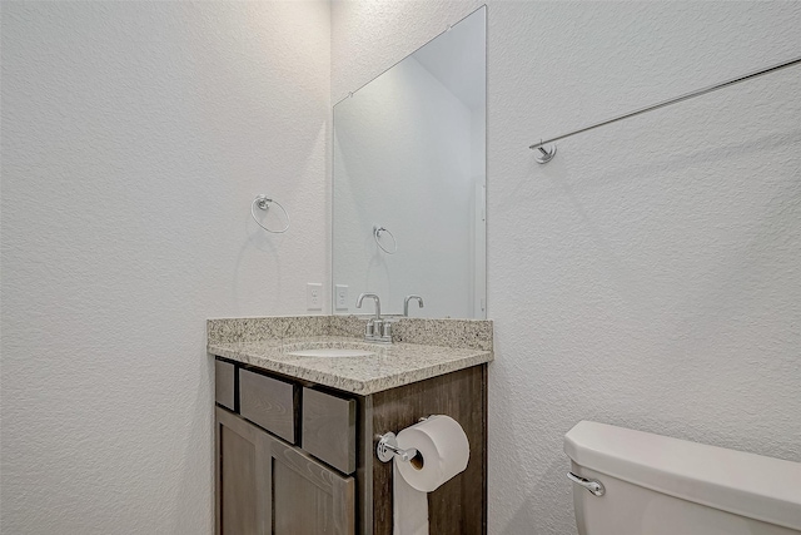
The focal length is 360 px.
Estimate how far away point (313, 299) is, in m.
1.580
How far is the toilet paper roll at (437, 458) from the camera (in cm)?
78.3
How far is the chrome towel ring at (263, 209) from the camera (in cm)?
140.9
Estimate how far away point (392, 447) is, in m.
0.768
